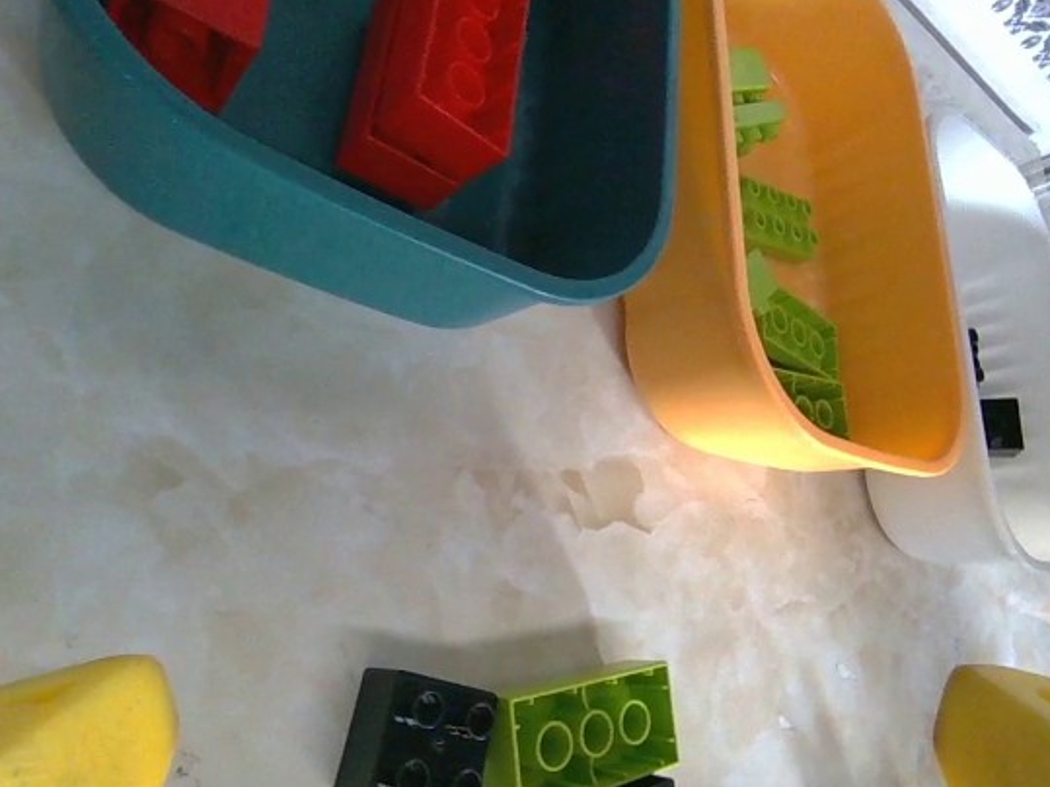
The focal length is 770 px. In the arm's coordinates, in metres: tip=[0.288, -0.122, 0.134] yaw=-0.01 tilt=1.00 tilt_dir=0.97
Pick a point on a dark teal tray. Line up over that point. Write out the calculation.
Dark teal tray: pixel (567, 224)
Going straight down, the gripper lands at: (217, 684)
Offset right in the picture ≈ 0.080 m
Offset up in the picture ≈ 0.142 m
Picture right, in the arm's axes = (cos(yaw), sin(yaw)) = (cos(-0.01), sin(-0.01)) = (1.000, -0.010)
Picture up, in the arm's axes = (-sin(yaw), cos(yaw)) = (0.010, 1.000)
Move = offset right × picture right + offset up × picture up = 0.080 × (1.000, -0.010) + 0.142 × (0.010, 1.000) = (0.081, 0.141) m
Goal = tip + move = (0.288, -0.122) + (0.081, 0.141) = (0.369, 0.019) m
Length of the move = √(0.081² + 0.141²) = 0.163 m
Lined up before moving (within 0.02 m)? 0.163 ≥ 0.02, so no
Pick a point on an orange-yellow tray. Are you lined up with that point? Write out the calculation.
Orange-yellow tray: pixel (848, 150)
Going straight down, the gripper lands at: (217, 684)
Offset right in the picture ≈ 0.265 m
Offset up in the picture ≈ 0.260 m
Picture right, in the arm's axes = (cos(yaw), sin(yaw)) = (cos(-0.01), sin(-0.01)) = (1.000, -0.010)
Picture up, in the arm's axes = (-sin(yaw), cos(yaw)) = (0.010, 1.000)
Move = offset right × picture right + offset up × picture up = 0.265 × (1.000, -0.010) + 0.260 × (0.010, 1.000) = (0.268, 0.257) m
Goal = tip + move = (0.288, -0.122) + (0.268, 0.257) = (0.556, 0.135) m
Length of the move = √(0.268² + 0.257²) = 0.371 m
Lined up (within 0.02 m)? 0.371 ≥ 0.02, so no
